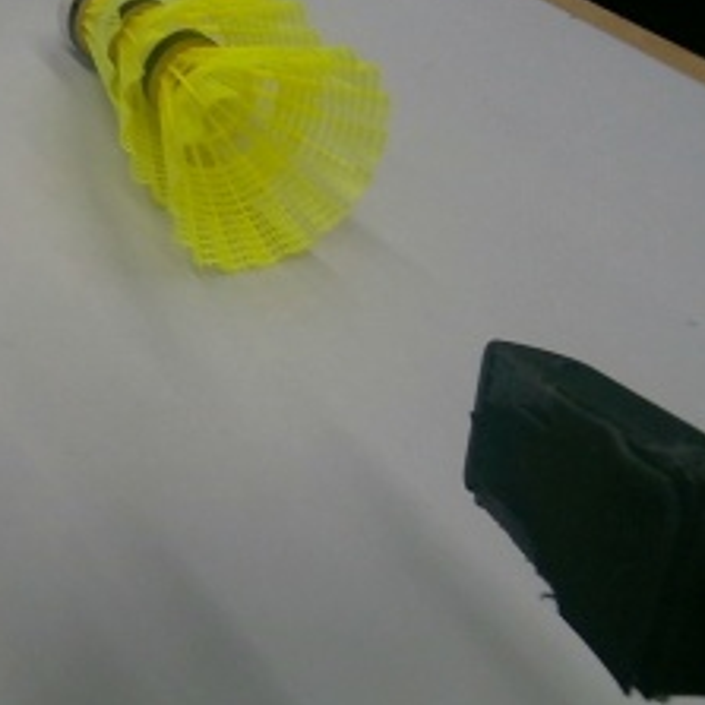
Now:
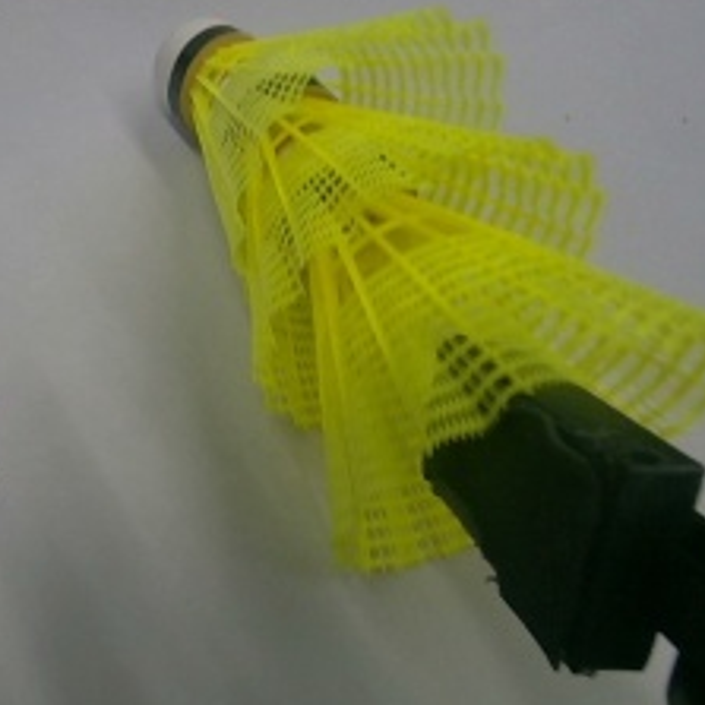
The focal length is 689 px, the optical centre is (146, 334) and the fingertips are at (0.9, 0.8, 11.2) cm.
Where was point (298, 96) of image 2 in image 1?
[149, 10]
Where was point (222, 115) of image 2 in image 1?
[105, 33]
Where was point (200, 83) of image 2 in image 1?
[87, 17]
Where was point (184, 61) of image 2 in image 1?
[75, 6]
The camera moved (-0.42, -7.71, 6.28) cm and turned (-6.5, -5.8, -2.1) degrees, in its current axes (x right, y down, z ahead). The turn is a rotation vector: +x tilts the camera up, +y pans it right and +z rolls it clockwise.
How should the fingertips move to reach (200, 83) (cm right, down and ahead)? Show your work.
Match in image 1: (87, 17)
Lens distortion: small
Without the rotation = (87, 17) rotated by (6.5, 5.8, 2.1) degrees = (169, -83)
Disparity in y = -83 - 83 = -166 px
Pixels from centre = -83 - 334 = -417 px
Depth = (focal length * move down - pixels from centre * move ahead) / disparity = (689 * (-7.71) - (-417) * 6.28) / (-166) = (-5312.19 - (-2618.76)) / (-166) = -2693.43 / (-166) = 16.2 cm
Right of the camera = (x - centre x) * depth / focal length = (200 - 146) * 16.2 / 689 = 1.3 cm
Down from the camera = (y - centre y) * depth / focal length = (83 - 334) * 16.2 / 689 = -5.9 cm
From the fingertips = (right, down, depth) - fingertips = (1.3, -5.9, 16.2) - (0.9, 0.8, 11.2) = (0.4, -6.7, 5.0) cm
Between the fingers? no
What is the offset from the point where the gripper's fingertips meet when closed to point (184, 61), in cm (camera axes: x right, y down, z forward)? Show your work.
Match in image 1: (75, 6)
Lens distortion: small
Without the rotation = (75, 6) rotated by (6.5, 5.8, 2.1) degrees = (157, -95)
Disparity in y = -95 - 61 = -156 px
Pixels from centre = -95 - 334 = -429 px
Depth = (focal length * move down - pixels from centre * move ahead) / disparity = (689 * (-7.71) - (-429) * 6.28) / (-156) = (-5312.19 - (-2694.12)) / (-156) = -2618.07 / (-156) = 16.8 cm
Right of the camera = (x - centre x) * depth / focal length = (184 - 146) * 16.8 / 689 = 0.9 cm
Down from the camera = (y - centre y) * depth / focal length = (61 - 334) * 16.8 / 689 = -6.7 cm
From the fingertips = (right, down, depth) - fingertips = (0.9, -6.7, 16.8) - (0.9, 0.8, 11.2) = (0.0, -7.5, 5.6) cm
Between the fingers? no
